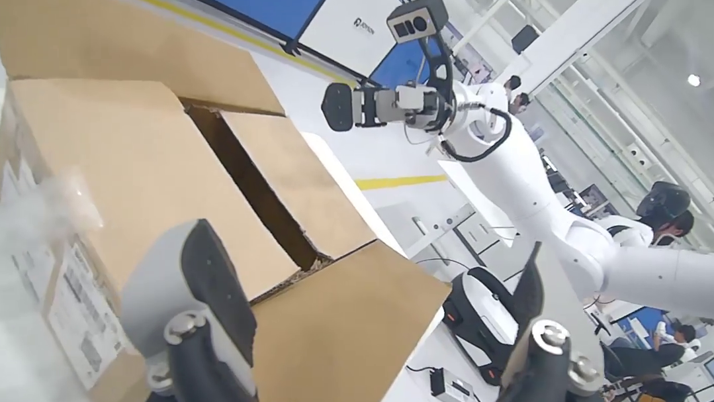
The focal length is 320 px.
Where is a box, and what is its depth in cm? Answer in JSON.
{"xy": [99, 71], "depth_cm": 25.7}
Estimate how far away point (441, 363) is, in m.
1.766
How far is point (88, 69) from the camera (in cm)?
24.9
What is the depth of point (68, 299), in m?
0.225
